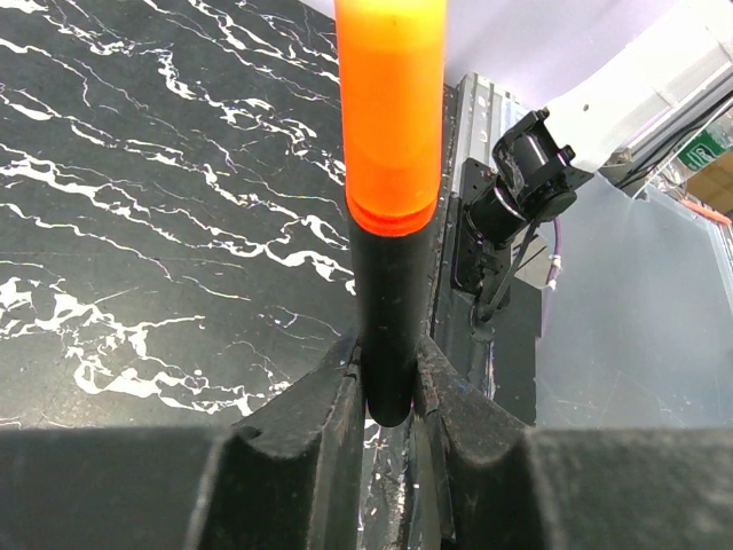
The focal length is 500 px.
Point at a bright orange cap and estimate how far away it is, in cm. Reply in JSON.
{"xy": [389, 29], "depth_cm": 6.0}
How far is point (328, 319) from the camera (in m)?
0.42
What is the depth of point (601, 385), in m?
0.54
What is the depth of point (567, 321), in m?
0.56
